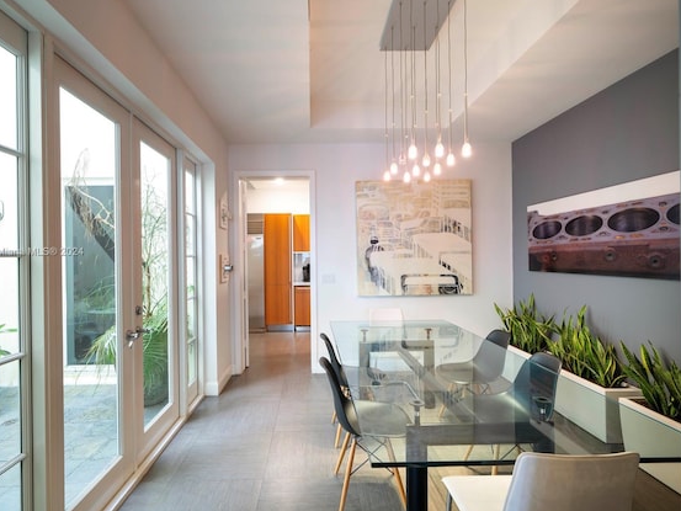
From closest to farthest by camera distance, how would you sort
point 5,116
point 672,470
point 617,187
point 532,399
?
point 5,116 → point 532,399 → point 672,470 → point 617,187

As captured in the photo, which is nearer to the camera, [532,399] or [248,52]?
[532,399]

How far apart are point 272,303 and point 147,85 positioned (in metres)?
5.35

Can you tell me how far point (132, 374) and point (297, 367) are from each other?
8.83 ft

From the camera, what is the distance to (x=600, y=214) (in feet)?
10.3

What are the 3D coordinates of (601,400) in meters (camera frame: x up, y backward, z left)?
(-0.66, -1.82, -1.18)

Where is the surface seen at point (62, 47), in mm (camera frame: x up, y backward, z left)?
(873, -1540, 1169)

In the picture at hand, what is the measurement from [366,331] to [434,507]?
4.86 feet

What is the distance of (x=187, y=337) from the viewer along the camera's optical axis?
331 centimetres

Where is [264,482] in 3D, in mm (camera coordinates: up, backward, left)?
(-1365, -2298, 464)

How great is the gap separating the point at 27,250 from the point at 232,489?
5.59ft

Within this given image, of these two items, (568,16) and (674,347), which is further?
(674,347)

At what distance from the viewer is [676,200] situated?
2.48 metres

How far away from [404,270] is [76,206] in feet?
11.0

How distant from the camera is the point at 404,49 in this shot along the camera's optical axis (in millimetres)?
2905

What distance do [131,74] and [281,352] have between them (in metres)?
4.28

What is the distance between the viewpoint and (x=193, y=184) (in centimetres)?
359

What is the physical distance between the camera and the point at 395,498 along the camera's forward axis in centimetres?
215

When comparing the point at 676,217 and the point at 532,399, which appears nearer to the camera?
the point at 532,399

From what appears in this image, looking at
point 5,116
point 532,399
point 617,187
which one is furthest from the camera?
point 617,187

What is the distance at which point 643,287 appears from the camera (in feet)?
9.06

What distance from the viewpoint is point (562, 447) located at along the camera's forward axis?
4.90 ft

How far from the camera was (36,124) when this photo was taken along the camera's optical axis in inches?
55.5
